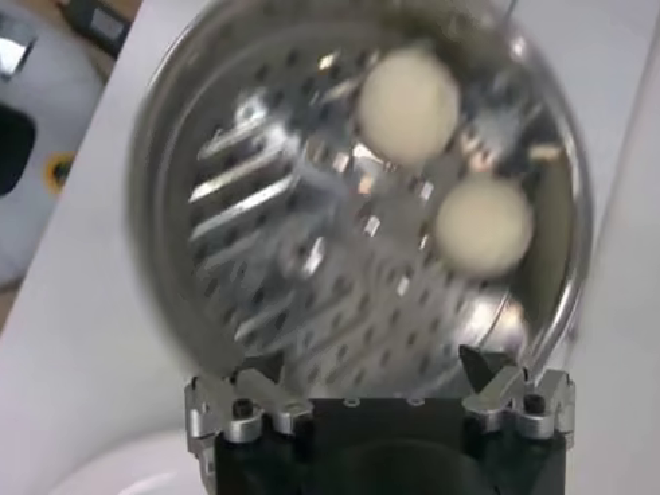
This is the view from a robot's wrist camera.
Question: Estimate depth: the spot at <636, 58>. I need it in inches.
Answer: 22.7 inches.

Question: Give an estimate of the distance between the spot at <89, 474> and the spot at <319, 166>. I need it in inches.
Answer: 13.4 inches.

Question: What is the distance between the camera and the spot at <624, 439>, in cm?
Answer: 47.3 centimeters.

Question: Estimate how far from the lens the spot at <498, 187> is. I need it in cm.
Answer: 32.5 centimeters.

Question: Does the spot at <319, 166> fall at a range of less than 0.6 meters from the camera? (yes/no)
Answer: Yes.

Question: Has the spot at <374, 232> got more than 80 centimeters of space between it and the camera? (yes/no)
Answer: No.

